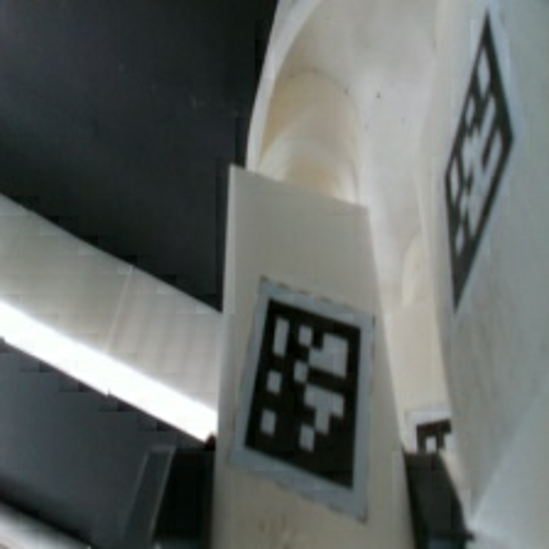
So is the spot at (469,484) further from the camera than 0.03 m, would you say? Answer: Yep
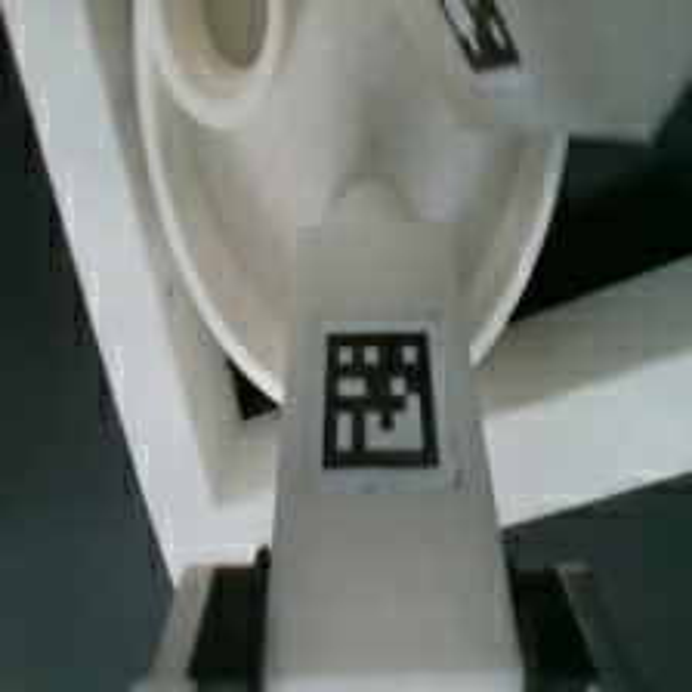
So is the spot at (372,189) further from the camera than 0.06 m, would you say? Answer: Yep
